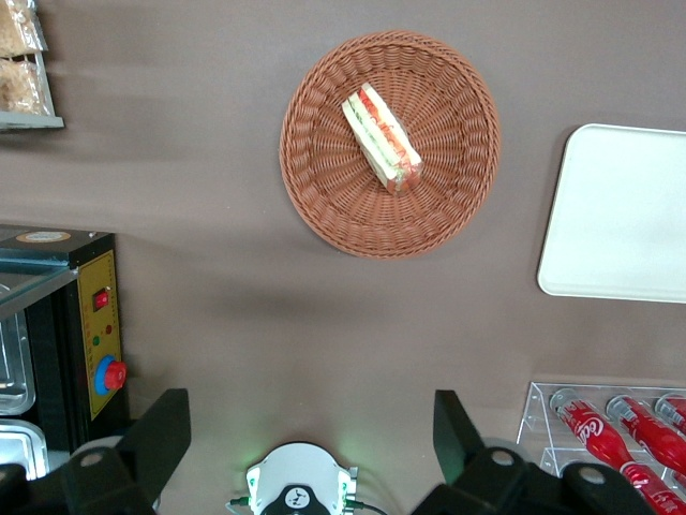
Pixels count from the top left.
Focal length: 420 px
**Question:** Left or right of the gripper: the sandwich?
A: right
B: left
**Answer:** A

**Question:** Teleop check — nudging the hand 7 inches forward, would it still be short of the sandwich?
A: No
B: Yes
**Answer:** B

